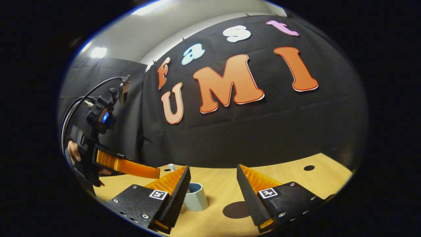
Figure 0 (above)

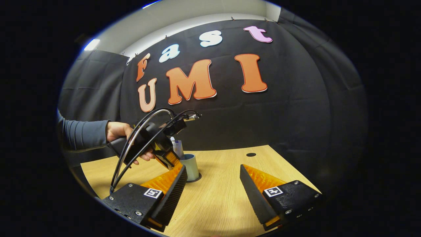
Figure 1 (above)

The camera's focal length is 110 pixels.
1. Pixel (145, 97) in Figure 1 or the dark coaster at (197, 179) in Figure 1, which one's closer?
dark coaster at (197, 179) in Figure 1
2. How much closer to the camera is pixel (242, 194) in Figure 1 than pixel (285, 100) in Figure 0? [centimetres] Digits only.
18.3
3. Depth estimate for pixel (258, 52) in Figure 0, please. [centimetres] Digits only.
39.2
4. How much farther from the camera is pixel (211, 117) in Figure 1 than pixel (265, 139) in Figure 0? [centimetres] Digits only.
20.1
